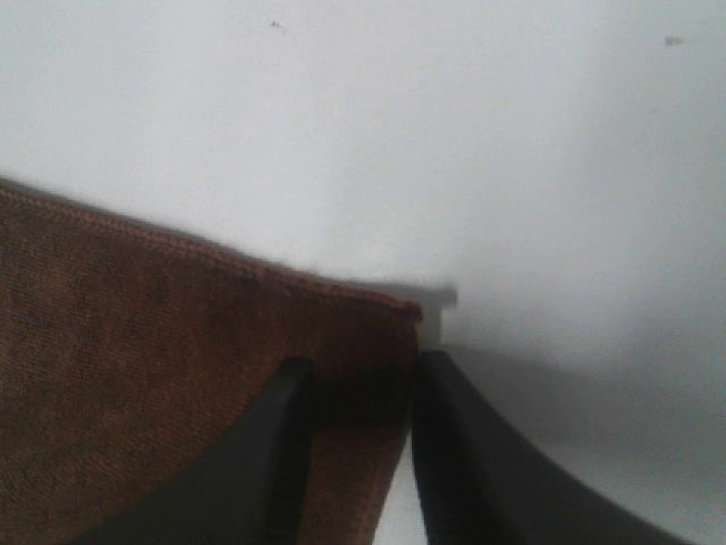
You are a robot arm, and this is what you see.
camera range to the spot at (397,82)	12.2 centimeters
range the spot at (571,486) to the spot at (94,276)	12.3 centimeters
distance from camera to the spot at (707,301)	10.6 centimeters
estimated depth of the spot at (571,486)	7.3 centimeters
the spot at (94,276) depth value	14.7 centimeters
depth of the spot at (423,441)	11.0 centimeters
